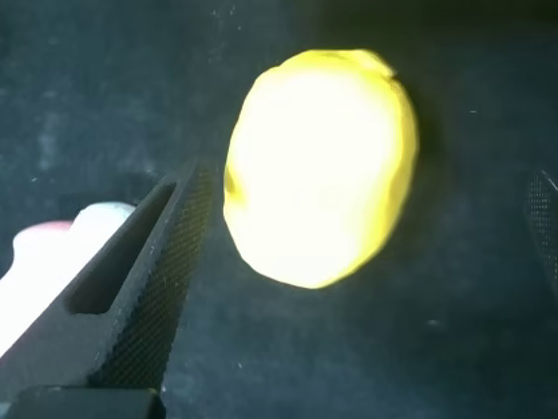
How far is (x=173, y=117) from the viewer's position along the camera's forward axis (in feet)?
0.59

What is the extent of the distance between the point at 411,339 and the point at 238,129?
124 millimetres

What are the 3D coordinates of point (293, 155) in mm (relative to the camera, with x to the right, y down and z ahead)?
(4, -15, 120)

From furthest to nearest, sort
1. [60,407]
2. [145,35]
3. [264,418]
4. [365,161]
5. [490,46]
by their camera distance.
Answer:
1. [264,418]
2. [145,35]
3. [490,46]
4. [365,161]
5. [60,407]

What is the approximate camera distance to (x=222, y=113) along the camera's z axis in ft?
0.57

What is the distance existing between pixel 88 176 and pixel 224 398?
0.408ft

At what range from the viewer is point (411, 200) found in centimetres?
16.9

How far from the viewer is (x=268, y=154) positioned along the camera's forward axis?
0.12m

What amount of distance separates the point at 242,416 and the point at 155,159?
0.14 metres

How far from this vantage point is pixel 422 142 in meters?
0.16

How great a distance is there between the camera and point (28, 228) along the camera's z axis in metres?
0.19

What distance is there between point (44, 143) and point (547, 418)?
0.26m

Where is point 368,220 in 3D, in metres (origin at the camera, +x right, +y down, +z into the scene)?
(0.026, 0.003, 0.123)

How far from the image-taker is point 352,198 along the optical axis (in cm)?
12.0

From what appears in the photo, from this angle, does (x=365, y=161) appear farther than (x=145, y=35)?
No

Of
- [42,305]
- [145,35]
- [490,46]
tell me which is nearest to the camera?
[490,46]

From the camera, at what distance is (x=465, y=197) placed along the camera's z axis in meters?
0.16

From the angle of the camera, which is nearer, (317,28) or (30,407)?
(30,407)

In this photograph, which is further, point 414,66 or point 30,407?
point 414,66

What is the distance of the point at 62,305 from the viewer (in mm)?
86

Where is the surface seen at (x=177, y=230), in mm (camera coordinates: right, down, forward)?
(-23, 5, 105)

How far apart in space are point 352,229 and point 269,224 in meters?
0.02

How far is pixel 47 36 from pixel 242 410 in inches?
7.44
